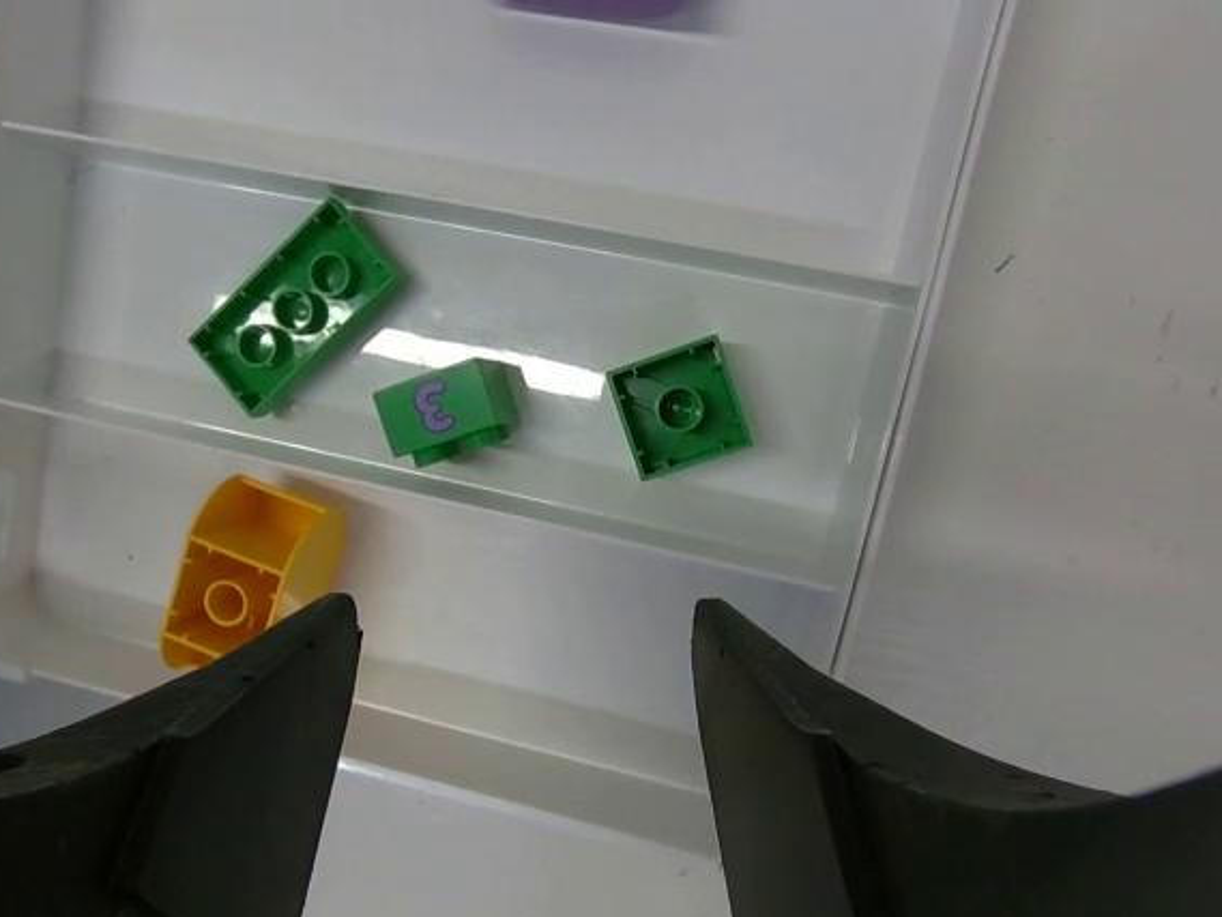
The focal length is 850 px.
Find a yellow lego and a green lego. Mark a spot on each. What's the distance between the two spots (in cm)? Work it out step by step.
Yellow lego: at (265, 548), depth ~ 23.7 cm
Green lego: at (331, 278), depth ~ 25.5 cm
Difference across the image ~ 8.2 cm
Depth difference = 25.5 - 23.7 = 1.8 cm
Distance = sqrt(difference across the image**2 + depth difference**2) = sqrt(8.2**2 + 1.8**2) = 8.4 cm
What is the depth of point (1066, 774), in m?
0.249
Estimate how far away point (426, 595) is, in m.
0.270
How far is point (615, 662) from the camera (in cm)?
26.3
